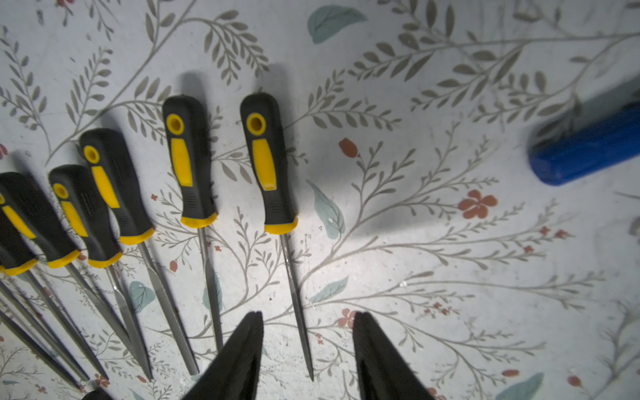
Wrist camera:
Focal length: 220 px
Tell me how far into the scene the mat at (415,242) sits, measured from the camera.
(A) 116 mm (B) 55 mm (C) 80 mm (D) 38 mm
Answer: (A)
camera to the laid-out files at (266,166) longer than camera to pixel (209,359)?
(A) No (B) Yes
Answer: (A)
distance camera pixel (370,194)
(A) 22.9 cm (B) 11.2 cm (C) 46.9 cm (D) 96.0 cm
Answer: (B)
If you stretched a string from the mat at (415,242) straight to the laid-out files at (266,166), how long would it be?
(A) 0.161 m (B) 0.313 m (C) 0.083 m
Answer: (C)
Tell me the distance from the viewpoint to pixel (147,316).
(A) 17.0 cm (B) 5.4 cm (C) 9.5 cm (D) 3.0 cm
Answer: (A)
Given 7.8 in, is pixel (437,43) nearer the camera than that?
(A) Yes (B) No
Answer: (A)
